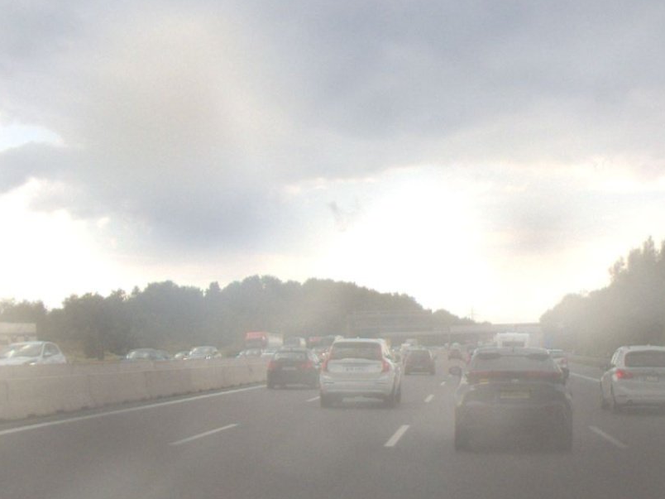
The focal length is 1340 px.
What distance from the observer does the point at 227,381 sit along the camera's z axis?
172 ft

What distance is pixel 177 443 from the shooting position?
69.1 ft

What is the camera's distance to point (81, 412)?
29.7 metres

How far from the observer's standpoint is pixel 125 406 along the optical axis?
33.5 metres

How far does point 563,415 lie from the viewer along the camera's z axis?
60.6ft

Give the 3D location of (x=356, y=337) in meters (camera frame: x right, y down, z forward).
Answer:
(0.60, 2.08, 33.37)

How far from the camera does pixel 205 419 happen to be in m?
27.4

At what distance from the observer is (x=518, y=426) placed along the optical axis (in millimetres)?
18447

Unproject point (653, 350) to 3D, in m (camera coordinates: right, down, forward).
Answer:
(7.43, 2.22, 30.43)

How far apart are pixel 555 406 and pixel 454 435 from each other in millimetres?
1476

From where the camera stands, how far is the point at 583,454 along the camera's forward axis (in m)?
18.3

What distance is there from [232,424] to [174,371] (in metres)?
18.0

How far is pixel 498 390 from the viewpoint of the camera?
1854 centimetres

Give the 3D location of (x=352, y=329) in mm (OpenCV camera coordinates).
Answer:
(500, 1893, 33137)

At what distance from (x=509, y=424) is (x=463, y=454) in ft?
2.50
